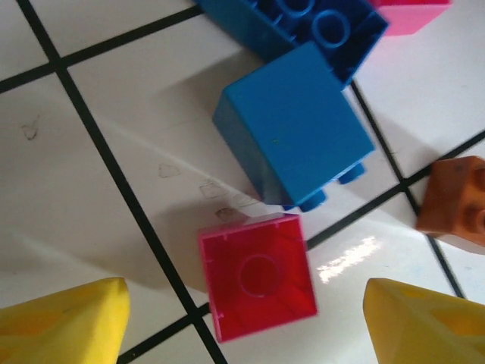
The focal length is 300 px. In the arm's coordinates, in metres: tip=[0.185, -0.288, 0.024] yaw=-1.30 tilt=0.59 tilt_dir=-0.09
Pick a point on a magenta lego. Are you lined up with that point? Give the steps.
Magenta lego: pixel (258, 277)
Where the gripper would land: (245, 292)
Gap right in the image ~ 0.004 m
Gap up in the image ~ 0.005 m
Image right, in the arm's axes = (cos(yaw), sin(yaw)) = (cos(-1.30), sin(-1.30)) = (0.267, -0.964)
Image up, in the arm's axes = (-sin(yaw), cos(yaw)) = (0.964, 0.267)
Move = gap right * image right + gap up * image up = 0.004 * (0.267, -0.964) + 0.005 * (0.964, 0.267) = (0.006, -0.003) m
Target = tip + move = (0.185, -0.288) + (0.006, -0.003) = (0.191, -0.291) m
Distance to move = sqrt(0.006**2 + (-0.003)**2) = 0.007 m
Lined up (within 0.02 m)? 0.007 < 0.02, so yes
